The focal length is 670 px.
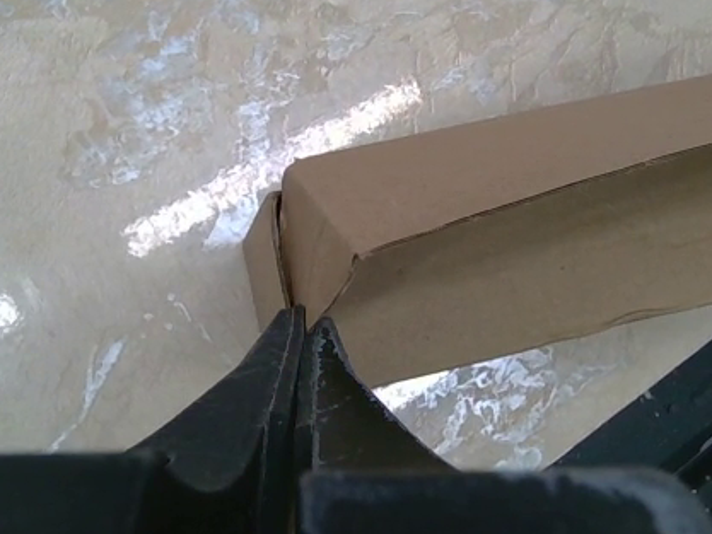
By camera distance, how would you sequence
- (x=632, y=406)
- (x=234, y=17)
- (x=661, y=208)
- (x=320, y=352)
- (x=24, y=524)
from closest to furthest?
(x=24, y=524)
(x=320, y=352)
(x=661, y=208)
(x=234, y=17)
(x=632, y=406)

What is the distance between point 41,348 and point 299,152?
0.114 metres

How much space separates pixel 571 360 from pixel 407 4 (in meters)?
0.158

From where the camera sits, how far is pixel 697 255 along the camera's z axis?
190mm

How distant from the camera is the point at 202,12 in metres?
0.246

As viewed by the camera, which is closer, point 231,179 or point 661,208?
point 661,208

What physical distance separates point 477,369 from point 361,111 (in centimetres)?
10.9

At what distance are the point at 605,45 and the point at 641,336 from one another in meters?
0.125

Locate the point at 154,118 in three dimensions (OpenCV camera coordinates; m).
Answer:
(-0.074, -0.054, 0.239)

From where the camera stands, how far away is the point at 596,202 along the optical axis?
0.186m

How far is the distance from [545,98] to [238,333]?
0.158 m

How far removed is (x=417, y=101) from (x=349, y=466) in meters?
0.209

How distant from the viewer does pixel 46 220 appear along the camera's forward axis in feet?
0.746

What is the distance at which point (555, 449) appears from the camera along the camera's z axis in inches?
10.27

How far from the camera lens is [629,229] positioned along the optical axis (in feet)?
0.616

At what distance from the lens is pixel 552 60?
278mm

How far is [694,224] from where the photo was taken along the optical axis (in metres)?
0.188

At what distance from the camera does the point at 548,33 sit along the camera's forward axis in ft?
0.915

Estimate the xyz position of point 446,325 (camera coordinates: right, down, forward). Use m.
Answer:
(0.025, 0.016, 0.188)

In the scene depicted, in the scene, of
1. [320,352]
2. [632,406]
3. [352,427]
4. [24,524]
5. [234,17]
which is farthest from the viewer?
[632,406]

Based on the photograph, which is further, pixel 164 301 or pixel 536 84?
pixel 536 84

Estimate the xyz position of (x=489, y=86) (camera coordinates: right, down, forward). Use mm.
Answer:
(55, -74, 270)
